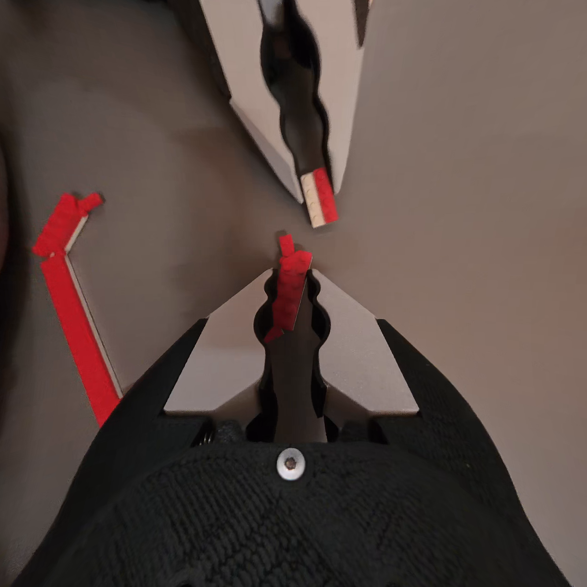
**Question:** Which has more distance from the camera: the red hinged strip at pixel (290, 286) or the spot at (131, 495)?
**Answer:** the red hinged strip at pixel (290, 286)

**Question:** Which has more distance from the camera: the spot at (402, 293) or the spot at (381, 433)?
**Answer:** the spot at (402, 293)

**Question:** Which has more distance from the camera: the spot at (44, 443) or the spot at (158, 108)?
**Answer:** the spot at (158, 108)

**Question:** Which has more distance from the camera: the spot at (570, 421) or the spot at (578, 63)?
**Answer:** the spot at (578, 63)

**Question:** what's the real distance the red hinged strip at pixel (290, 286) to the spot at (381, 433)
**Answer:** 9.9 centimetres

**Question:** If you stretched a string from the spot at (570, 421) straight to the spot at (402, 293), how long would it be?
**Answer:** 11.3 centimetres

**Question:** Between the spot at (44, 443) and the spot at (158, 108), how far is it?
**Answer:** 25.2 centimetres

